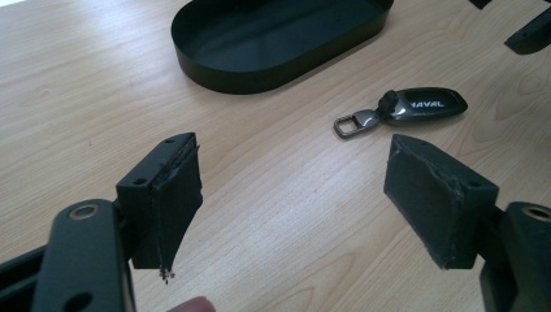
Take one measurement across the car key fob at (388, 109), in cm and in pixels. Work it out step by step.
Physical span ≈ 12.7 cm
Edges: (335, 121), (459, 95)
Span in pixels = √((459 − 335)² + (121 − 95)²) = 127 px
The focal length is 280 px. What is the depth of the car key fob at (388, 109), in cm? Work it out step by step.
Depth = focal length × physical span ÷ span in pixels = 280 × 12.7 ÷ 127 = 28.0 cm
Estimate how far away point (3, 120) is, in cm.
25.8
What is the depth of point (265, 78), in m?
0.278
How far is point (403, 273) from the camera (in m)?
0.196
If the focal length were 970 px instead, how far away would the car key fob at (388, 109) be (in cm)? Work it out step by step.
Depth = focal length × physical span ÷ span in pixels = 970 × 12.7 ÷ 127 = 97.0 cm
